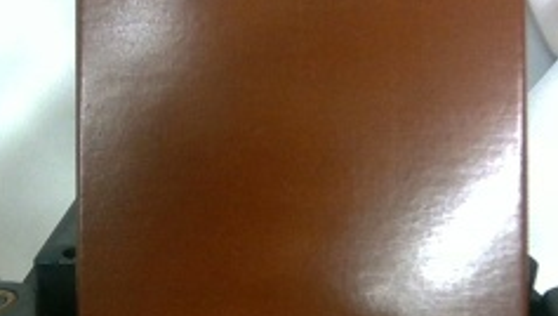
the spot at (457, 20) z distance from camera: 3 inches
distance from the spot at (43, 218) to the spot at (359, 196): 5 inches
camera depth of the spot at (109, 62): 3 inches
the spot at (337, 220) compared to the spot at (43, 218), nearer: the spot at (337, 220)
